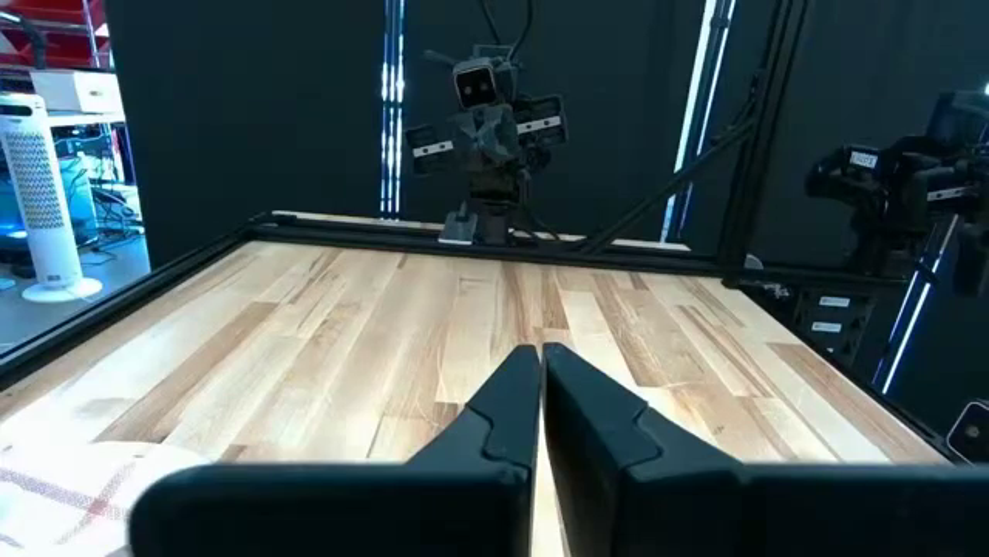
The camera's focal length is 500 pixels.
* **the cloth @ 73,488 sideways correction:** left by 26.8 cm
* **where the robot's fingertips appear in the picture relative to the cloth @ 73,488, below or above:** above
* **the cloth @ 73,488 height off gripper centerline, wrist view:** down by 16.3 cm
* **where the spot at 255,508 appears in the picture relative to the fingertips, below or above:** below
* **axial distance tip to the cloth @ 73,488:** 14.2 cm
